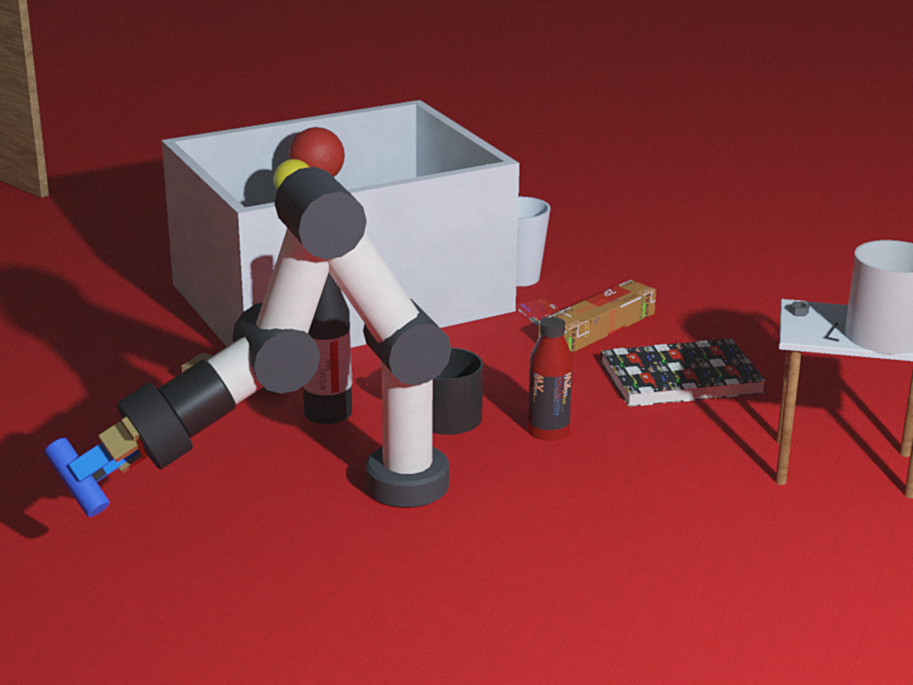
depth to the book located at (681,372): 2.07 metres.
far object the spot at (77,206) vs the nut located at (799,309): The spot at (77,206).
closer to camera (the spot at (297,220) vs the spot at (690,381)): The spot at (297,220).
